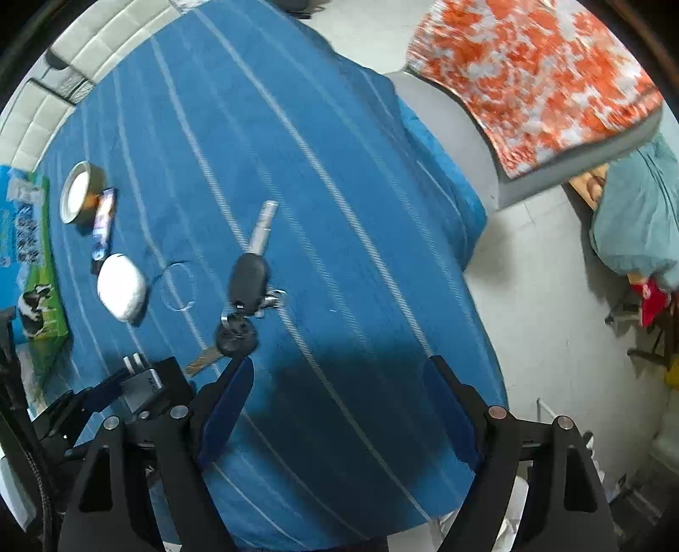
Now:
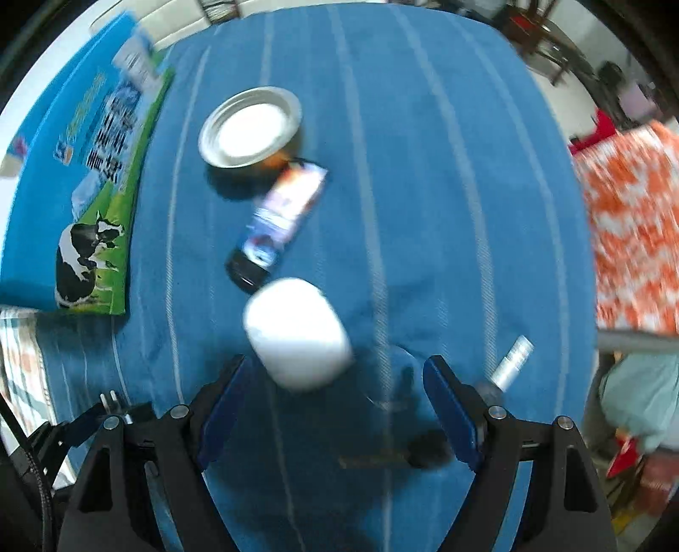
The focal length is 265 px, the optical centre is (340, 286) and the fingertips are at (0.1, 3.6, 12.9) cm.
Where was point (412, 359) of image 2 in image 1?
[183, 266]
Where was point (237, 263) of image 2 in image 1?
[93, 266]
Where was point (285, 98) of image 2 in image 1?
[84, 165]
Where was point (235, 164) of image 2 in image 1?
[75, 215]
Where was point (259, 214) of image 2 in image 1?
[94, 233]
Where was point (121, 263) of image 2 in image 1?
[57, 304]
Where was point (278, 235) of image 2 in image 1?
[102, 238]
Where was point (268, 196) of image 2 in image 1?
[95, 220]
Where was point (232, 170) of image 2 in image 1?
[75, 219]
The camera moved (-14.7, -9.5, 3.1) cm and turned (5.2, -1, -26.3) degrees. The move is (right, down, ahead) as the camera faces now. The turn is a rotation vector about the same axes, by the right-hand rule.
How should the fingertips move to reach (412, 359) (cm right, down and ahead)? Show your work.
In image 1: (183, 266)
Lens distortion: too large to triangulate
Depth by eye ≈ 15.1 cm
Right of the camera ≈ 4.4 cm
Down from the camera ≈ 4.4 cm
Offset = (right, down, depth) - fingertips = (4.4, 4.4, 15.1) - (0.1, 3.6, 12.9) = (4.3, 0.8, 2.2) cm
Between the fingers? no
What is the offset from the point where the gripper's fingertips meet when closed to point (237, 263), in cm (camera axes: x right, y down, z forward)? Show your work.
In image 1: (93, 266)
Lens distortion: too large to triangulate
Depth by eye ≈ 14.9 cm
Right of the camera ≈ -6.2 cm
Down from the camera ≈ -1.4 cm
Offset = (right, down, depth) - fingertips = (-6.2, -1.4, 14.9) - (0.1, 3.6, 12.9) = (-6.3, -5.0, 2.0) cm
Between the fingers? no
